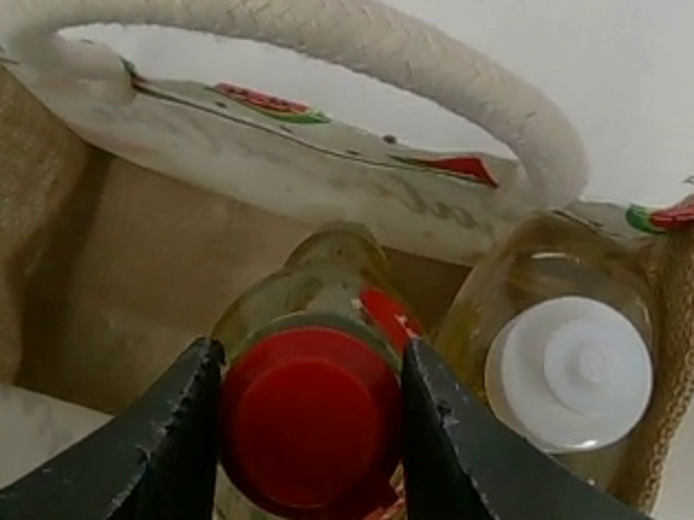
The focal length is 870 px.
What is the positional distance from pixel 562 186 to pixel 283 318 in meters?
0.051

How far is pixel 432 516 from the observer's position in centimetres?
10.6

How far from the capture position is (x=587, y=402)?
169 millimetres

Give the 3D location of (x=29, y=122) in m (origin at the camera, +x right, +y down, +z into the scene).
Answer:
(-0.104, -0.045, 0.279)

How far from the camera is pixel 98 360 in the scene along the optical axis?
0.342 meters

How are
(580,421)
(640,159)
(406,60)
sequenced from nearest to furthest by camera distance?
(406,60) → (580,421) → (640,159)

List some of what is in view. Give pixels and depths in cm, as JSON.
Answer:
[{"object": "white cap", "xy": [569, 366], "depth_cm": 16.8}]

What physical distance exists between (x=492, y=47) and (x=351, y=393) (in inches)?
11.28

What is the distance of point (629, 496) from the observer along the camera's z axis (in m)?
0.194

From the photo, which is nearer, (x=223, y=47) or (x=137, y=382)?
(x=137, y=382)

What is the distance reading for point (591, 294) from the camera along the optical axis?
0.643 ft

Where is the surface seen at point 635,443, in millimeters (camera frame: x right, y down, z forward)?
(65, 41, 196)

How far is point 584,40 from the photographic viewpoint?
15.02 inches

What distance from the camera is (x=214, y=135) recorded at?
0.886ft

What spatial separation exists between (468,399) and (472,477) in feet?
0.087

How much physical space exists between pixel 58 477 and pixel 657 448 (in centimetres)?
14.6

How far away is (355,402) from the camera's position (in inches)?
4.88

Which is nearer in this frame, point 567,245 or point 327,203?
point 567,245
